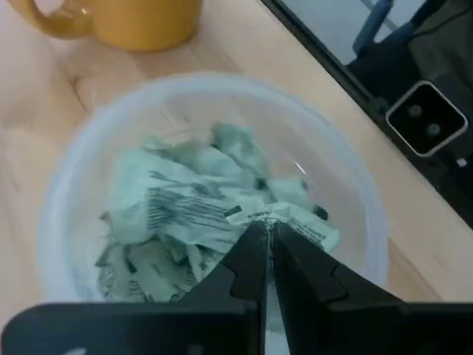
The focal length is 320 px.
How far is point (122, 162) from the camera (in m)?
0.11
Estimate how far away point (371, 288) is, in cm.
6.3
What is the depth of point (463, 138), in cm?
21.0
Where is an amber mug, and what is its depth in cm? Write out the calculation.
Location: (136, 25)
Edges: (34, 25), (197, 25)
Apparent size = 197 - 34 = 163 px
True size: about 10.7 cm
Distance = focal length * true size / apparent size = 320 * 10.7 / 163 = 21.0 cm
